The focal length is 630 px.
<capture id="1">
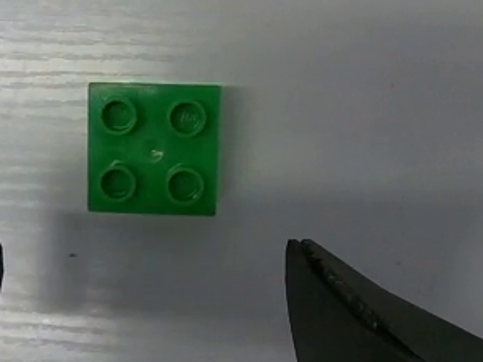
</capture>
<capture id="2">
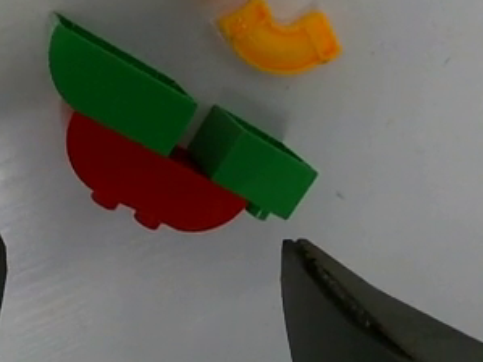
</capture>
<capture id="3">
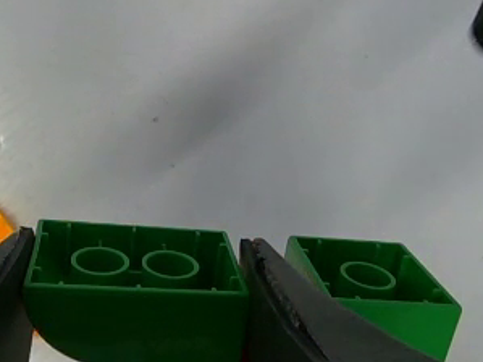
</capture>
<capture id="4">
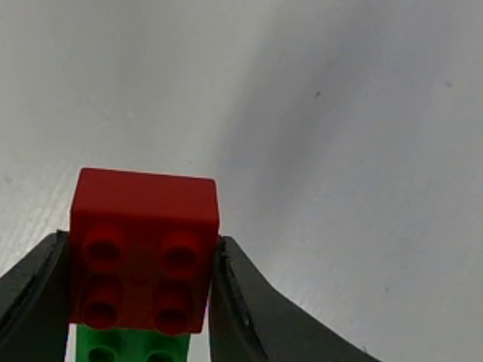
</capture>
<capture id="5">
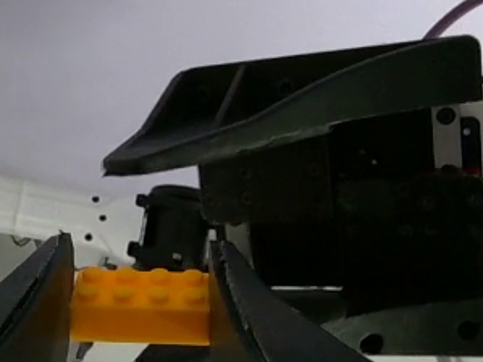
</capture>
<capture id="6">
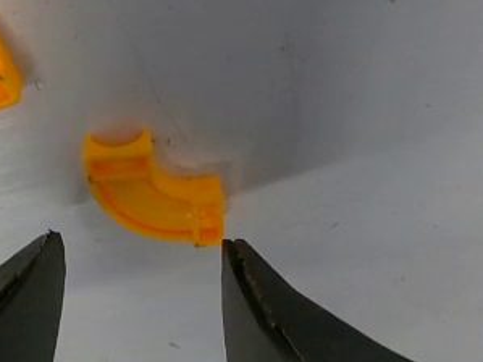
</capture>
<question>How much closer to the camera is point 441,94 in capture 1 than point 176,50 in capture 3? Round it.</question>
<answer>0.13 m</answer>
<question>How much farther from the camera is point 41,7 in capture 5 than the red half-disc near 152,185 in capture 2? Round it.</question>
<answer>0.57 m</answer>
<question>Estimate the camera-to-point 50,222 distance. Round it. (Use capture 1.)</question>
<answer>0.17 m</answer>
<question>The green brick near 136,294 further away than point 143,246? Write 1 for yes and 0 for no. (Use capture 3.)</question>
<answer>0</answer>
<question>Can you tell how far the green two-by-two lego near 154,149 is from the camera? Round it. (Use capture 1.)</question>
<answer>0.16 m</answer>
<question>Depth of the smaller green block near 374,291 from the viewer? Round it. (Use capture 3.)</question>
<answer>0.15 m</answer>
